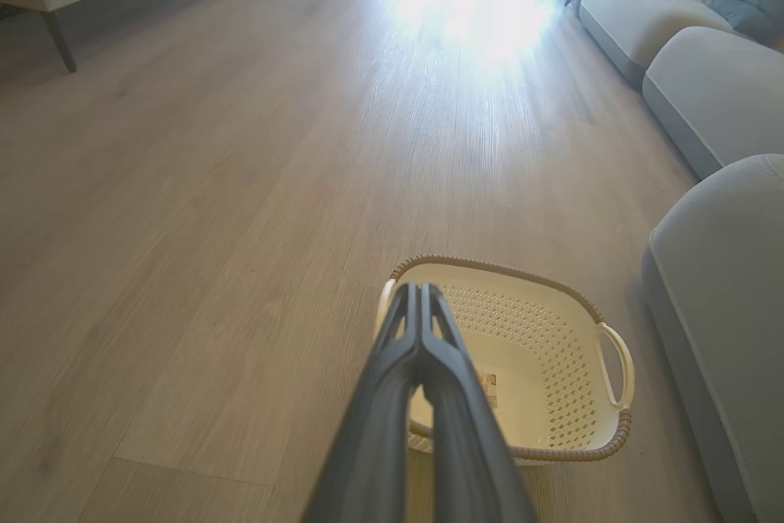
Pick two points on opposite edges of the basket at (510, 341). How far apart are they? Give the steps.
True size ≈ 30.5 cm
Edge pixels: (421, 255), (620, 447)
Size in the image = √((620 − 421)² + (447 − 255)²) = 277 px
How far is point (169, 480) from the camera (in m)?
0.39
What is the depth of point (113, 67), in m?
0.88
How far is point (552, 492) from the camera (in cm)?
46.3
